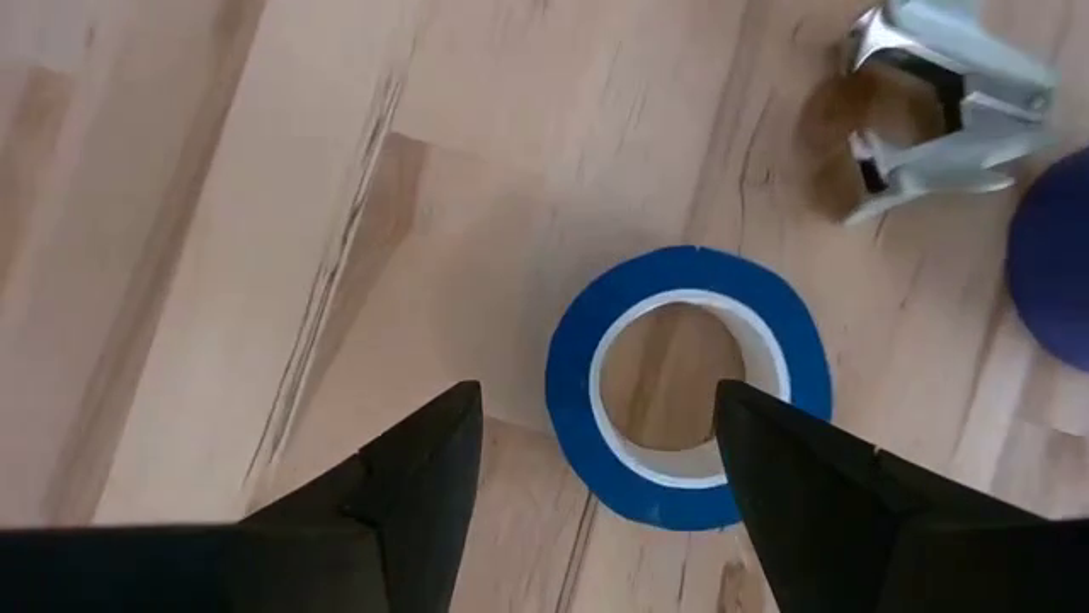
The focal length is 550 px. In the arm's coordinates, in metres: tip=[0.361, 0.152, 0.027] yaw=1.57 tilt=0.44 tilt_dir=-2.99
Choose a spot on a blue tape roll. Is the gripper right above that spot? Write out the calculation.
Blue tape roll: at (691, 390)
Going straight down, the gripper lands at: (607, 394)
Error right in the picture ≈ 0.021 m
Error up in the picture ≈ 0.000 m
Picture right, in the arm's axes = (cos(yaw), sin(yaw)) = (cos(1.57), sin(1.57)) = (0.001, 1.000)
Picture up, in the arm's axes = (-sin(yaw), cos(yaw)) = (-1.000, 0.001)
Move = error right × picture right + error up × picture up = 0.021 × (0.001, 1.000) + 0.000 × (-1.000, 0.001) = (0.000, 0.021) m
Target = tip + move = (0.361, 0.152) + (0.000, 0.021) = (0.361, 0.173) m
Distance to move = √(0.000² + 0.021²) = 0.021 m
Lined up (within 0.02 m)? 0.021 ≥ 0.02, so no
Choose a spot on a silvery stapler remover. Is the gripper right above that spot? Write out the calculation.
Silvery stapler remover: at (945, 103)
Going straight down, the gripper lands at: (607, 394)
Error right in the picture ≈ 0.081 m
Error up in the picture ≈ 0.069 m
Picture right, in the arm's axes = (cos(yaw), sin(yaw)) = (cos(1.57), sin(1.57)) = (0.001, 1.000)
Picture up, in the arm's axes = (-sin(yaw), cos(yaw)) = (-1.000, 0.001)
Move = error right × picture right + error up × picture up = 0.081 × (0.001, 1.000) + 0.069 × (-1.000, 0.001) = (-0.069, 0.081) m
Target = tip + move = (0.361, 0.152) + (-0.069, 0.081) = (0.292, 0.233) m
Distance to move = √((-0.069)² + 0.081²) = 0.106 m
Lined up (within 0.02 m)? 0.106 ≥ 0.02, so no
